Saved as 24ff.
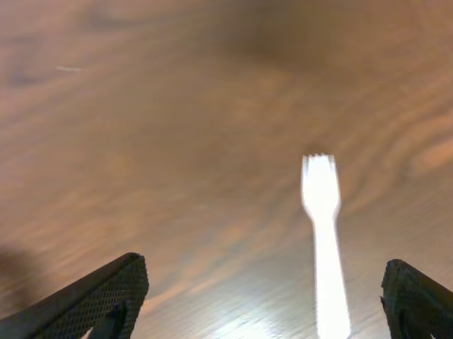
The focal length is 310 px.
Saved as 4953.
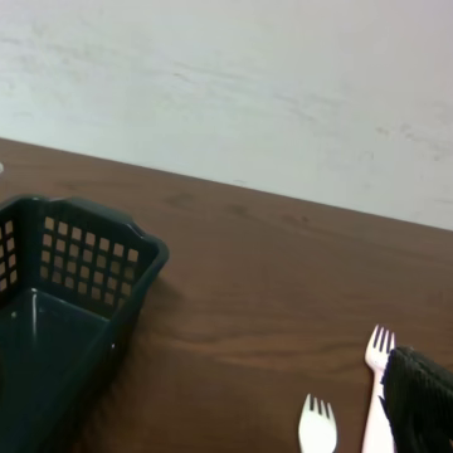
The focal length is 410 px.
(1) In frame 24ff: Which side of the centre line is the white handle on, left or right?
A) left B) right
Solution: B
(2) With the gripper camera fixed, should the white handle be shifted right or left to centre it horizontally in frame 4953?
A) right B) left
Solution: B
